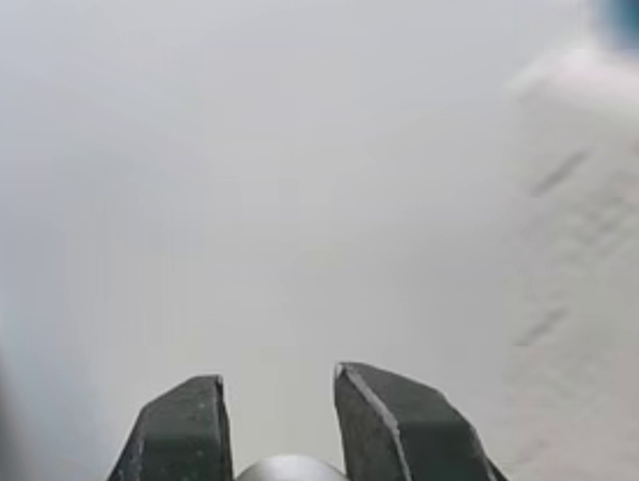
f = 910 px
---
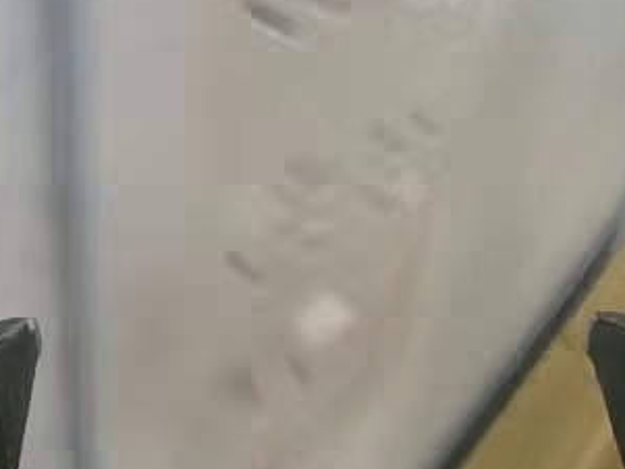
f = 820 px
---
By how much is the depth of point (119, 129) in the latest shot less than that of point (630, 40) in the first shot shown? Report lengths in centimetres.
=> 9 cm
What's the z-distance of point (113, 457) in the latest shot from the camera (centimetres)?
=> About 13 cm
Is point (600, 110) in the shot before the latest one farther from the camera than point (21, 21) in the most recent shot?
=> Yes
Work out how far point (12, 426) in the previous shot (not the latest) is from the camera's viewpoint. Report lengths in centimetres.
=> About 84 cm
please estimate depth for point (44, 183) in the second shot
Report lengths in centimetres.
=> About 11 cm
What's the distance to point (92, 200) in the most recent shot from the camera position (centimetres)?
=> About 11 cm
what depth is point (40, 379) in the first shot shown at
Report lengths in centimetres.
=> About 71 cm
